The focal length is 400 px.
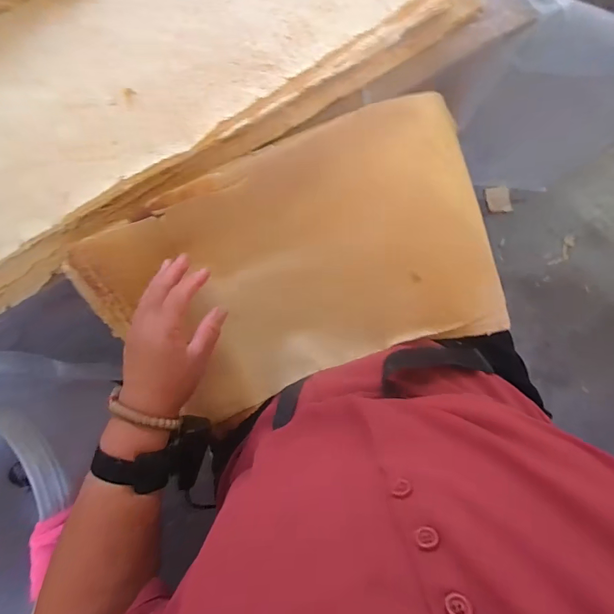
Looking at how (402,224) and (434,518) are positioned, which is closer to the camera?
(434,518)

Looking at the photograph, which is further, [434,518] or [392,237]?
[392,237]

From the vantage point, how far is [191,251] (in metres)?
0.471

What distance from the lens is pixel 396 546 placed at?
223 mm

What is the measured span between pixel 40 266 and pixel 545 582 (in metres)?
0.539

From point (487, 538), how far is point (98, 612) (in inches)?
12.70

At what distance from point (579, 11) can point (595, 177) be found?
0.539 metres

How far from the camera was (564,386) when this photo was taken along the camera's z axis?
34.84 inches

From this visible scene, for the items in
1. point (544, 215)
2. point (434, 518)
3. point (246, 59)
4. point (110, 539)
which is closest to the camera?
point (434, 518)

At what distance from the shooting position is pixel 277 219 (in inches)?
18.57

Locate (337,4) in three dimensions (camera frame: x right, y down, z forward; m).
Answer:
(0.033, -0.326, 0.429)

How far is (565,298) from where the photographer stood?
0.892 m

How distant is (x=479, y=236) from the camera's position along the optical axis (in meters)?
0.449

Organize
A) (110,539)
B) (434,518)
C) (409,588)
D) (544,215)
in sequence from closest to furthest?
(409,588) < (434,518) < (110,539) < (544,215)

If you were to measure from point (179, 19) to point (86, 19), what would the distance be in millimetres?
117

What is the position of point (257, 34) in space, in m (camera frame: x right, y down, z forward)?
(-0.054, -0.295, 0.432)

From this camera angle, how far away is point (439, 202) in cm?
43.8

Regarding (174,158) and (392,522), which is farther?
(174,158)

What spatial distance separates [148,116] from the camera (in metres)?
0.450

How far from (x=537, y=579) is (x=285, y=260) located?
14.59 inches

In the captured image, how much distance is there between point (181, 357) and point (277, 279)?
6.17 inches

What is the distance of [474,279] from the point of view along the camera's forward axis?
0.441m

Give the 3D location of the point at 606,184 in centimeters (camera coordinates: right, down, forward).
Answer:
(66.4, -27.1, 88.2)
